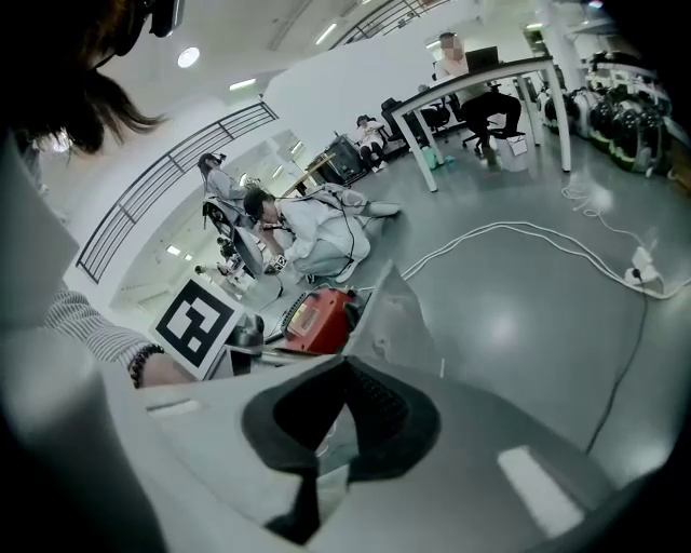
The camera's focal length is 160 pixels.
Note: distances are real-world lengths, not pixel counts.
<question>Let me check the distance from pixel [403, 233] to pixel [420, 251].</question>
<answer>Approximately 27 cm.</answer>
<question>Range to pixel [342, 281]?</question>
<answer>119 cm from the camera.</answer>
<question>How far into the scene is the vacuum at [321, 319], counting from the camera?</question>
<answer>It's roughly 36 cm from the lens.</answer>
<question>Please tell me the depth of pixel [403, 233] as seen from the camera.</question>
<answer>Pixel [403, 233] sits about 112 cm away.</answer>
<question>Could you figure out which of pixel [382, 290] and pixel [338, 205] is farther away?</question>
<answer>It's pixel [338, 205].</answer>
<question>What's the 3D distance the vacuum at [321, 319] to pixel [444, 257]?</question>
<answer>They're about 72 cm apart.</answer>
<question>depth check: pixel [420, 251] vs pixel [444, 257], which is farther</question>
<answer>That's pixel [420, 251].</answer>
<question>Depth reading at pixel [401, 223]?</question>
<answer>I'd say 123 cm.</answer>
